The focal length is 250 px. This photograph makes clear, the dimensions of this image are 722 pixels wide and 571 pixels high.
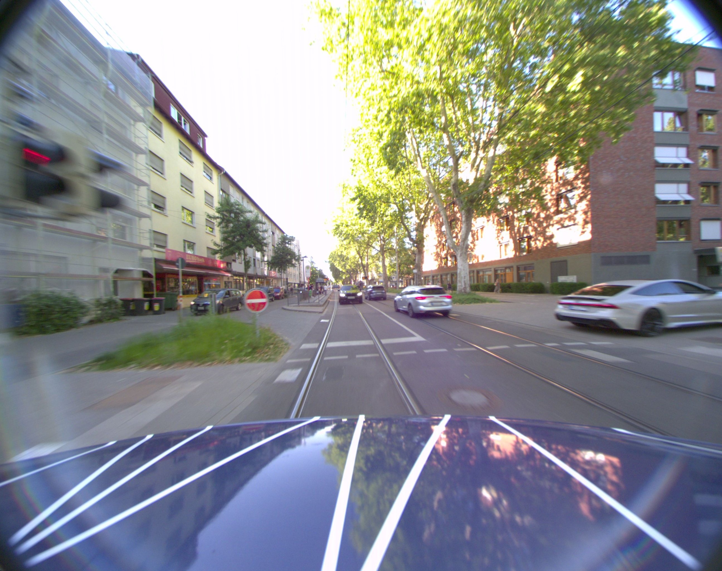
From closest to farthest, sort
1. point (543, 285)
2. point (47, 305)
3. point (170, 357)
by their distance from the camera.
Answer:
point (170, 357) < point (47, 305) < point (543, 285)

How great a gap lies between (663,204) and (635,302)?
79.8ft

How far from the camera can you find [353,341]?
7.55 m

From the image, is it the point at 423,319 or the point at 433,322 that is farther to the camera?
the point at 423,319

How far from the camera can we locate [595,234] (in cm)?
2024

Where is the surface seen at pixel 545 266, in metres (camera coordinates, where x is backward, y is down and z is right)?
(-24.75, -2.14, 17.89)

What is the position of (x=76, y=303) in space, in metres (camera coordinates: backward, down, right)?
(-10.75, 0.63, -12.12)

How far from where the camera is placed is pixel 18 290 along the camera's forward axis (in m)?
9.28

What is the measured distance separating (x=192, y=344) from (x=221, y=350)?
941 millimetres

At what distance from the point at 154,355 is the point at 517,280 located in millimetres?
31959

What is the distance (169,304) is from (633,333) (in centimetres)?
2339

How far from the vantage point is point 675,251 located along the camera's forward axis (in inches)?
828

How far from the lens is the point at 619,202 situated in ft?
67.0

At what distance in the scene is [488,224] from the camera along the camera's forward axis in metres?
33.7

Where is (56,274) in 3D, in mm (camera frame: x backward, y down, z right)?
(-11563, -618, -13946)

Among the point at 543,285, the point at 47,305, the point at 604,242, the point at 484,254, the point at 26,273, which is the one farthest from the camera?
the point at 484,254

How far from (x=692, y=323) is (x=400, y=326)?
309 inches

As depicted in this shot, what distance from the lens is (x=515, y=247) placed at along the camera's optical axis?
28805 millimetres

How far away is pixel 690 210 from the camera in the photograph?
21.2 m

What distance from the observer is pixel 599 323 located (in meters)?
6.60

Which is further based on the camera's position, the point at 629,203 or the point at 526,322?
the point at 629,203

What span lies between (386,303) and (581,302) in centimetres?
1626

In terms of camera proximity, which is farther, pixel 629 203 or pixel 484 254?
pixel 484 254
